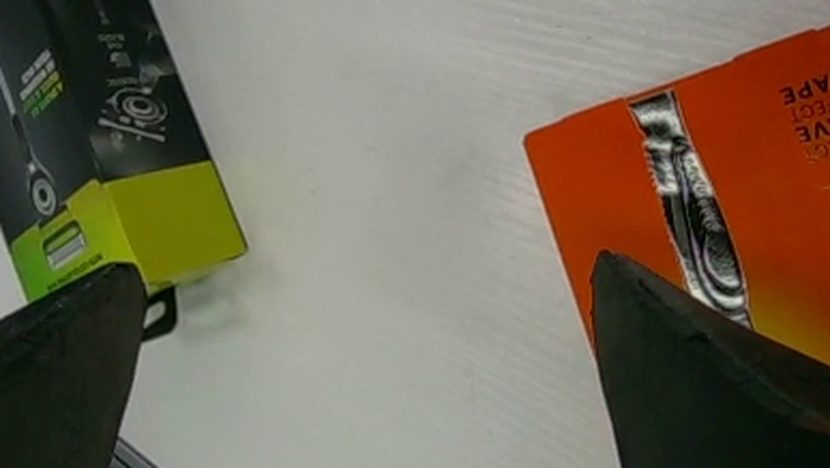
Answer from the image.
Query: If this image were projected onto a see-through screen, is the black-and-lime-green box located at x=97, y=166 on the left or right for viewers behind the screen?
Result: right
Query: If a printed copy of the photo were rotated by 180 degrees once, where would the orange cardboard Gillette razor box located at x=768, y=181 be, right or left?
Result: left
